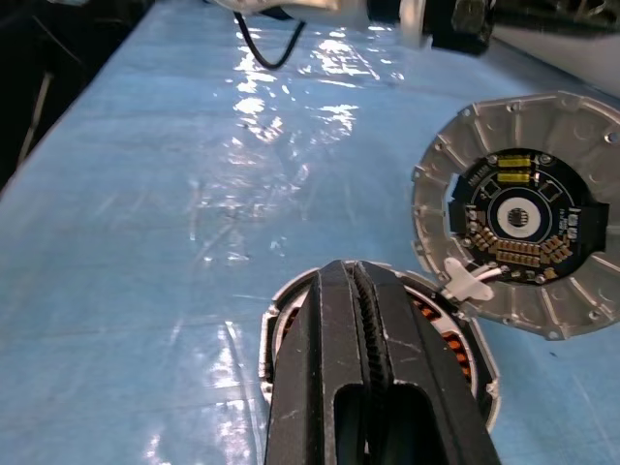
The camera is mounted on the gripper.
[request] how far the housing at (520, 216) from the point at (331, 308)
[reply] 0.102 metres
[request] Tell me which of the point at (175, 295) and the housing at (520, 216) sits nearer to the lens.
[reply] The housing at (520, 216)
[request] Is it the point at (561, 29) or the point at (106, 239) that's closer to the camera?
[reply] The point at (561, 29)
